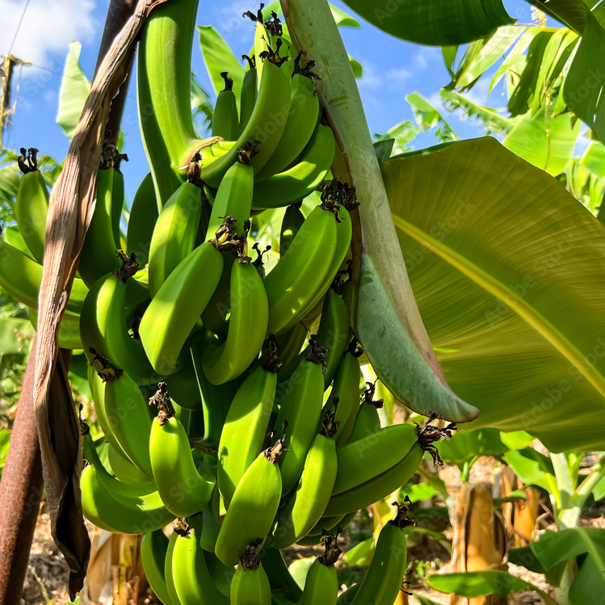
What's the minimum gripper opening that fits around the green banana at (246,425)? Say it as you would aloud.
thirty-seven millimetres

The banana leaf midrib at (541,329) is how far from the camera? Say it as you would aloud.
one thousand eighty-six millimetres

The yellowing banana leaf at (551,310) — depth? Say it as you would aloud.
one thousand seventy-three millimetres

